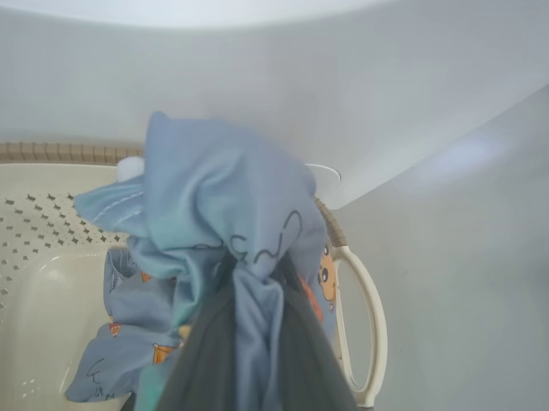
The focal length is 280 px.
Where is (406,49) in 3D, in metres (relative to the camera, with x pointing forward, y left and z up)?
(0.148, -0.070, 0.083)

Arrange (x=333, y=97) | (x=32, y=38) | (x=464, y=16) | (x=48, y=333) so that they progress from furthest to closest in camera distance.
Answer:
(x=48, y=333), (x=333, y=97), (x=464, y=16), (x=32, y=38)

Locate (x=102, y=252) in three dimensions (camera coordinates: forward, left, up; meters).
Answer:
(0.278, 0.175, -0.048)

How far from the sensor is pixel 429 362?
0.415m

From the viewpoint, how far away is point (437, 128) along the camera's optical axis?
9.54 inches

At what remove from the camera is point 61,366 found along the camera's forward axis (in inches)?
9.24

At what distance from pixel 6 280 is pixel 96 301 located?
77 millimetres

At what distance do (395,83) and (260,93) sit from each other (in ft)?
0.278

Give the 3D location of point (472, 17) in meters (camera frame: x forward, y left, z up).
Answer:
(0.134, -0.097, 0.092)

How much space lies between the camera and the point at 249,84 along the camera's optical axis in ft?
0.510

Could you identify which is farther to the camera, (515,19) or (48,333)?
(48,333)

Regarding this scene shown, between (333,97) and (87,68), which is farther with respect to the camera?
(333,97)

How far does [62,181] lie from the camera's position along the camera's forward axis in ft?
0.604

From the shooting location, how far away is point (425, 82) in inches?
7.02

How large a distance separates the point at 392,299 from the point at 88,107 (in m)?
0.434

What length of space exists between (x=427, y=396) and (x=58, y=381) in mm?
444

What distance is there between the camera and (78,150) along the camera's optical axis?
17.0cm

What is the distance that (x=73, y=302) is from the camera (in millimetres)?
254

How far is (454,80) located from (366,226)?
293 mm

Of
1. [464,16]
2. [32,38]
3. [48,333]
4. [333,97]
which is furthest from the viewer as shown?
[48,333]

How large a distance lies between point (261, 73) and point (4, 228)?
0.755 ft

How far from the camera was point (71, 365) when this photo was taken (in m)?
0.240

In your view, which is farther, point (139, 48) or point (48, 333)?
point (48, 333)
